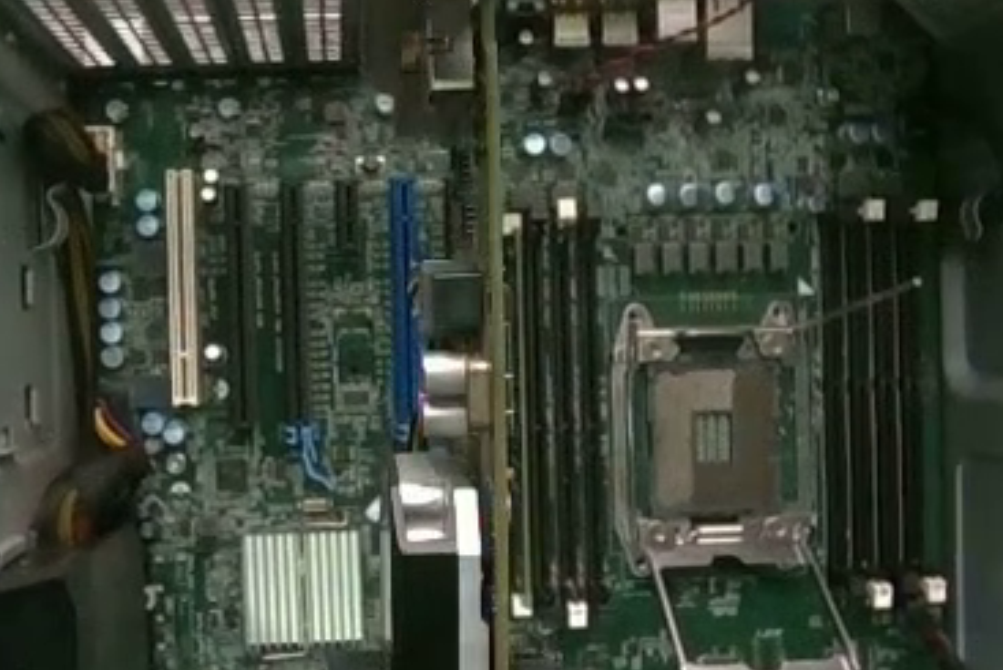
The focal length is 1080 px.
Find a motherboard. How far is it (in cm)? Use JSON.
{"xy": [714, 214], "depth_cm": 40.8}
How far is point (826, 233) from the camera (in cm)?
40.9
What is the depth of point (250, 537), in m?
0.398
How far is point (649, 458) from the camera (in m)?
0.407
